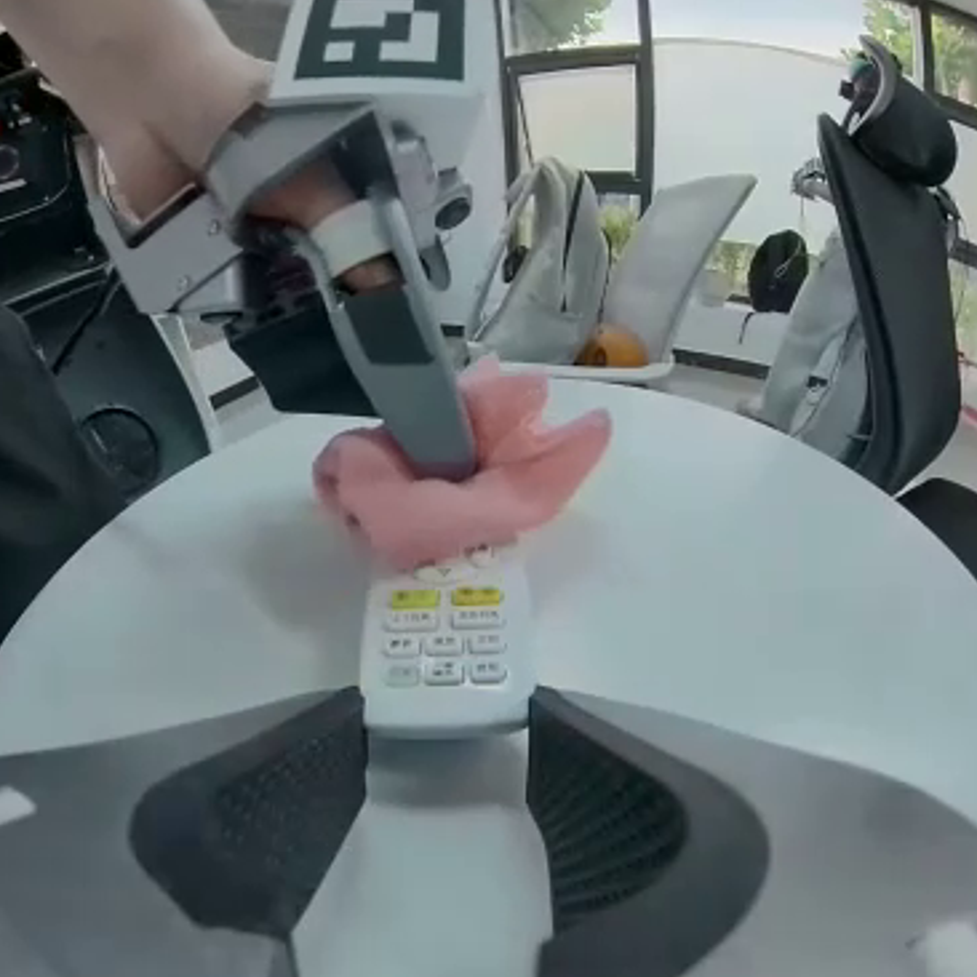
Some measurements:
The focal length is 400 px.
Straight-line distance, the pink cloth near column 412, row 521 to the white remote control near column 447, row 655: 5 cm.
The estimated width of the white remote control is 5 cm.
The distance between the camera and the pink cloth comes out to 13 cm.
